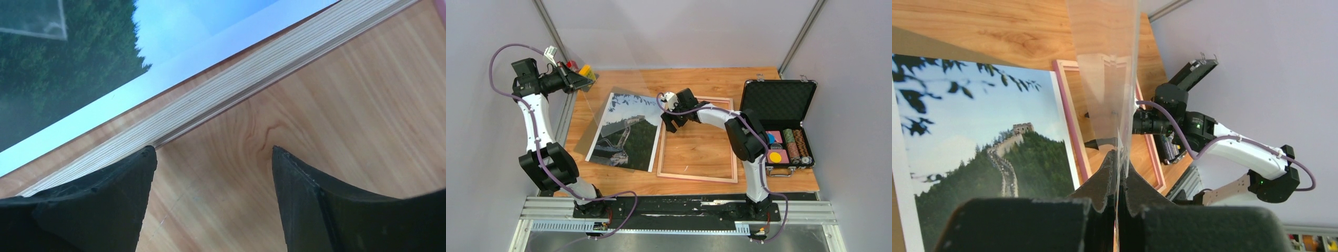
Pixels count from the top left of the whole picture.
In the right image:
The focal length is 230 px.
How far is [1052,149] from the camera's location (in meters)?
0.484

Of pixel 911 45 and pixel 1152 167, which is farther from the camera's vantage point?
pixel 1152 167

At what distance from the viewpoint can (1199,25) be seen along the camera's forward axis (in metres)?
0.928

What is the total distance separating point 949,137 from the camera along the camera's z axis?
346mm

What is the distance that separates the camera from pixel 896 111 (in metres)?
0.306

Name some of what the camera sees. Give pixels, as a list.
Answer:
- clear sheet [1105, 63]

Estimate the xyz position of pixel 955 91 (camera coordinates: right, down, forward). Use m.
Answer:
(-0.265, -0.060, 0.364)

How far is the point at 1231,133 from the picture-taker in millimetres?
514

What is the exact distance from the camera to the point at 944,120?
34.5 centimetres

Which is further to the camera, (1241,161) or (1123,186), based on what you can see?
(1241,161)

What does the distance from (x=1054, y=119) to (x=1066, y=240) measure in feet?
1.626

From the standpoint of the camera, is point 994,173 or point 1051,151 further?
point 1051,151

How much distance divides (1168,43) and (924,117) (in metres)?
0.930

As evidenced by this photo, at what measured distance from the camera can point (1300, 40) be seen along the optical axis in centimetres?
75.8

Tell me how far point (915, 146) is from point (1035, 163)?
0.184 metres

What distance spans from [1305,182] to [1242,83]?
17.20 inches

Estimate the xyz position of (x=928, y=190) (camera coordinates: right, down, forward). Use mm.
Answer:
(-267, 87, 314)

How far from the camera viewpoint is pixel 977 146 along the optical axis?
373 millimetres
